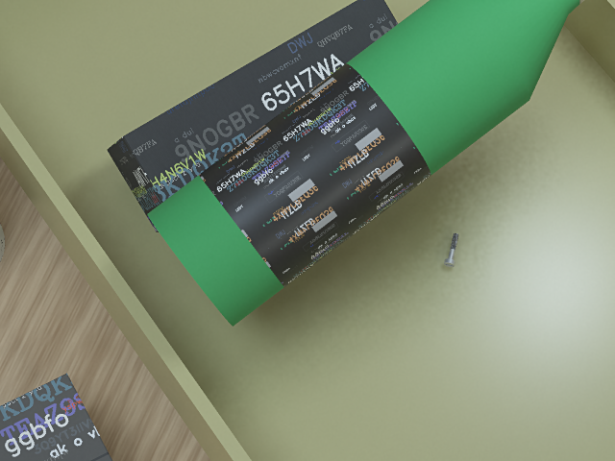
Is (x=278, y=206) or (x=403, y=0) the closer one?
(x=278, y=206)

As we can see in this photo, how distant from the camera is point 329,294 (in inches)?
46.37

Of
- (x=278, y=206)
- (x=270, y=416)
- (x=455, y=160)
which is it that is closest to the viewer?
(x=278, y=206)

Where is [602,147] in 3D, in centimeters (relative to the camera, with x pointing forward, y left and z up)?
(122.8, -20.7, 5.8)

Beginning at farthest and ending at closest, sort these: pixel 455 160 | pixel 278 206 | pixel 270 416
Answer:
pixel 455 160 → pixel 270 416 → pixel 278 206

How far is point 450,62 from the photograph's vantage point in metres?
1.055

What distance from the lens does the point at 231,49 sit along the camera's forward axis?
4.135 ft

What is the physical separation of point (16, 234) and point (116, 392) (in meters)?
0.136

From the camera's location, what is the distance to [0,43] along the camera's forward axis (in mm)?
1261

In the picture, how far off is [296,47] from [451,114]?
14.2 centimetres

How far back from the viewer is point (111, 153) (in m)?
1.181

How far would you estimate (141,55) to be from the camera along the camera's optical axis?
4.126ft

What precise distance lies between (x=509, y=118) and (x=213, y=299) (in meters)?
0.295

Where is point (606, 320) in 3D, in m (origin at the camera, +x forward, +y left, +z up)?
(1.171, -0.200, -0.060)

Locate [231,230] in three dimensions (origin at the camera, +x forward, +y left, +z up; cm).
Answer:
(105.0, 4.6, 0.0)

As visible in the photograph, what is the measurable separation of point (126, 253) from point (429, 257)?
205 mm

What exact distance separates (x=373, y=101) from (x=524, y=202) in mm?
197

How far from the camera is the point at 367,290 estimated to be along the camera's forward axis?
1.179 metres

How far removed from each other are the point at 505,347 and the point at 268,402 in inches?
6.36

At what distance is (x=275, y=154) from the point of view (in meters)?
1.059

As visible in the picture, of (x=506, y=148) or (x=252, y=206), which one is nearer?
(x=252, y=206)

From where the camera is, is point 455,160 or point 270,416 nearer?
point 270,416

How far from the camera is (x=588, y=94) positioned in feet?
4.090
